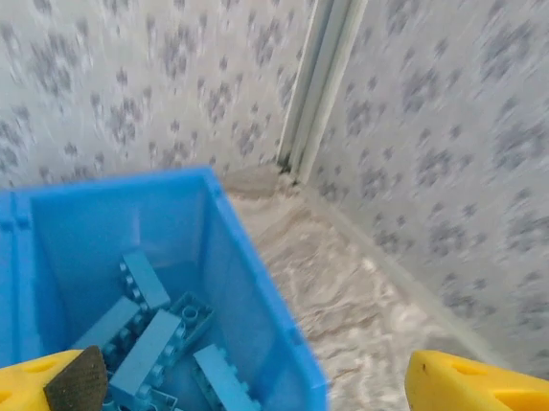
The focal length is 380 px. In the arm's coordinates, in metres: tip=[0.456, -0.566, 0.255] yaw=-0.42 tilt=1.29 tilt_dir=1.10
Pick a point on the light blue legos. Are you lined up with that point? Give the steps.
Light blue legos: pixel (161, 350)
Where the gripper would land, going straight down: below the picture
Gap right in the picture ≈ -0.036 m
Gap up in the picture ≈ 0.092 m
Picture right, in the arm's axes = (cos(yaw), sin(yaw)) = (cos(-0.42), sin(-0.42)) = (0.913, -0.408)
Picture up, in the arm's axes = (-sin(yaw), cos(yaw)) = (0.408, 0.913)
Move = gap right · picture right + gap up · picture up = -0.036 · (0.913, -0.408) + 0.092 · (0.408, 0.913) = (0.005, 0.099) m
Target = tip + move = (0.456, -0.566) + (0.005, 0.099) = (0.461, -0.467) m
Distance to move = √(0.005² + 0.099²) = 0.099 m
Lined up (within 0.02 m)? 0.099 ≥ 0.02, so no
